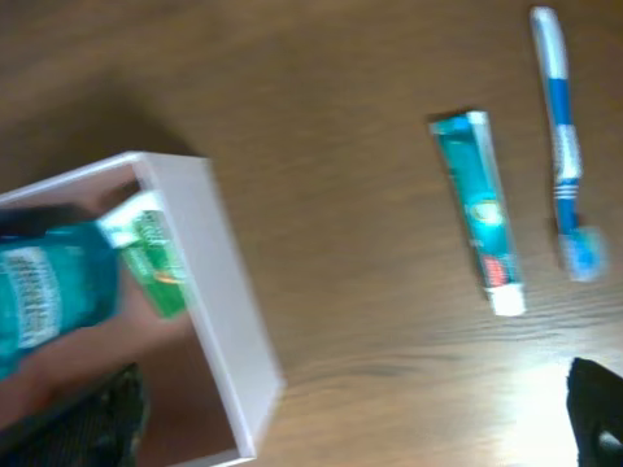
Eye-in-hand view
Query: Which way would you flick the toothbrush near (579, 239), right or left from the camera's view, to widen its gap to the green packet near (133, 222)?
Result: Right.
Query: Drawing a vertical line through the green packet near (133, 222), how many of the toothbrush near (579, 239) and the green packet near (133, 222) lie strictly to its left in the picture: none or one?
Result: None.
